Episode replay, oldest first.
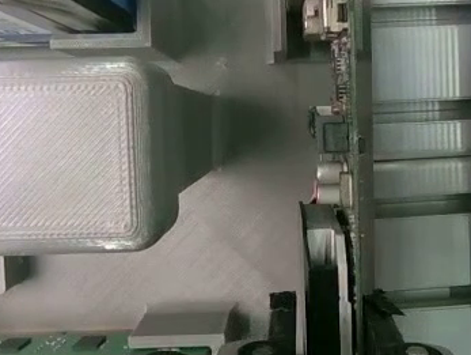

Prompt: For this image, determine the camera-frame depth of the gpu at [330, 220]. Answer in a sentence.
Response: The distance between the lens and the gpu at [330, 220] is 14.5 cm.

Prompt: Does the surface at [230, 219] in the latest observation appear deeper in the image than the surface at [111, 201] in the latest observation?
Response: Yes

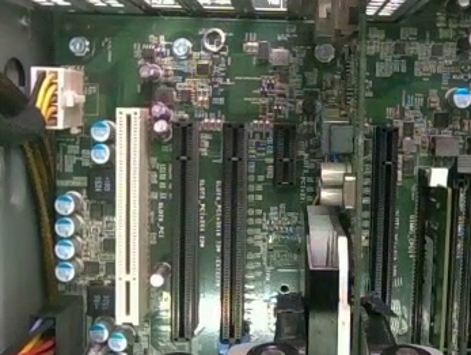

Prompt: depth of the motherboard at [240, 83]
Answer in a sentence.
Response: The motherboard at [240, 83] is at a depth of 22.0 cm.

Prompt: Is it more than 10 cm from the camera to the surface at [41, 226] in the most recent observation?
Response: Yes

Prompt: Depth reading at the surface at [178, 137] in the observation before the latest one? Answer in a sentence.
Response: The surface at [178, 137] in the observation before the latest one is at a depth of 9.9 cm.

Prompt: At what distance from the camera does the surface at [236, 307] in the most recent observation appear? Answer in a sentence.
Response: The surface at [236, 307] in the most recent observation has a depth from the camera of 22.9 cm.

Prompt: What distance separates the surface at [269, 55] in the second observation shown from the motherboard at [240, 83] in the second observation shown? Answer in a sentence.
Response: As the crow flies, the surface at [269, 55] in the second observation shown to the motherboard at [240, 83] in the second observation shown is 1.7 cm.

